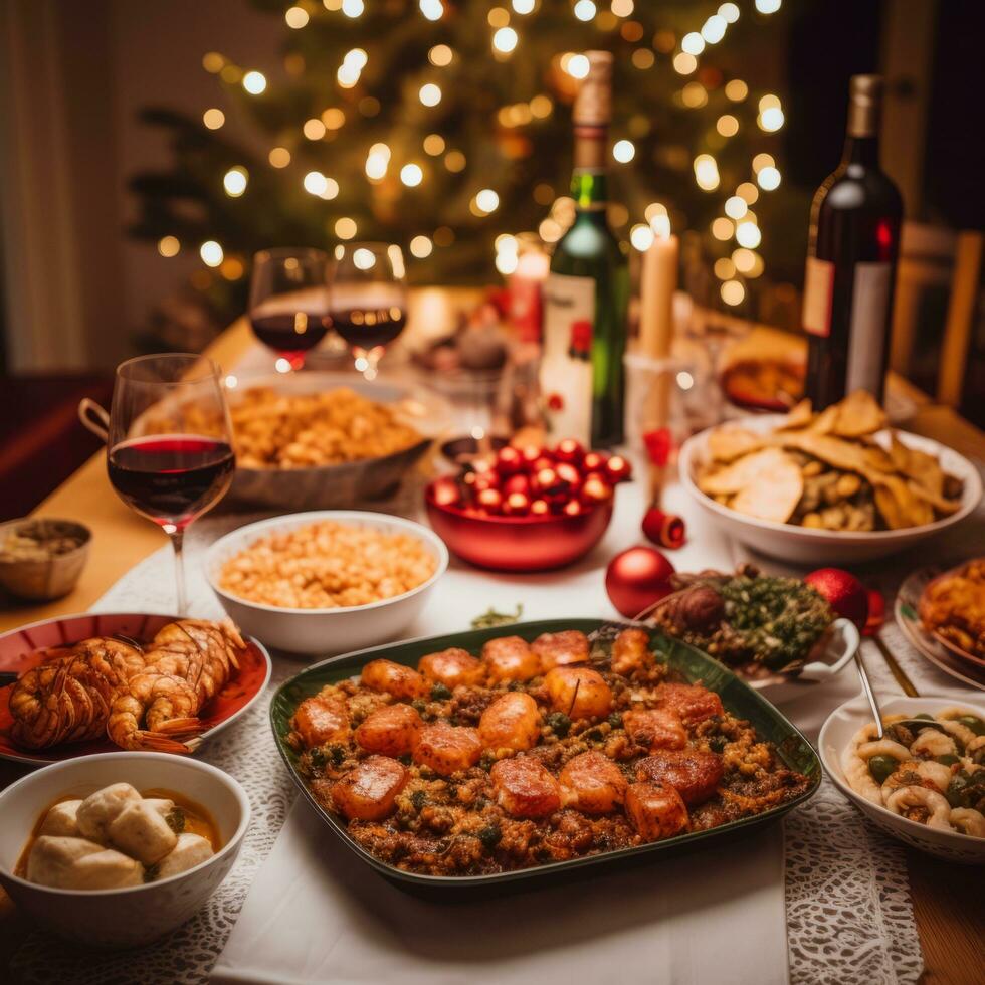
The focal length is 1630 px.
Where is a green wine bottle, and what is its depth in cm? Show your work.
Pixel: (586, 286)
Opposite edges: (583, 443), (595, 51)
Span in pixels = sqrt((595 - 583)**2 + (443 - 51)**2) = 392 px
Real span ~ 34.3 cm
Distance = focal length * real span / span in pixels = 1630 * 34.3 / 392 = 142.6 cm
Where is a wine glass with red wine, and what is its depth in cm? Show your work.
Pixel: (169, 443)
Opposite edges: (165, 355), (179, 614)
Span in pixels = sqrt((179 - 165)**2 + (614 - 355)**2) = 259 px
Real span ~ 17.2 cm
Distance = focal length * real span / span in pixels = 1630 * 17.2 / 259 = 108.2 cm
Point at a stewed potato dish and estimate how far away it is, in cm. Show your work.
Pixel: (529, 753)
Opposite edges: (300, 757), (806, 777)
Span in pixels = sqrt((806 - 300)**2 + (777 - 757)**2) = 506 px
Real span ~ 29.7 cm
Distance = focal length * real span / span in pixels = 1630 * 29.7 / 506 = 95.7 cm
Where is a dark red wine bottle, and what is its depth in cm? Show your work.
Pixel: (851, 262)
Opposite edges: (836, 401), (866, 75)
Span in pixels = sqrt((866 - 836)**2 + (401 - 75)**2) = 327 px
Real span ~ 26.1 cm
Distance = focal length * real span / span in pixels = 1630 * 26.1 / 327 = 130.1 cm
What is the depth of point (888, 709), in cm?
100.5
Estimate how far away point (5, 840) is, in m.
0.882
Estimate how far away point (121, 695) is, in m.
0.975
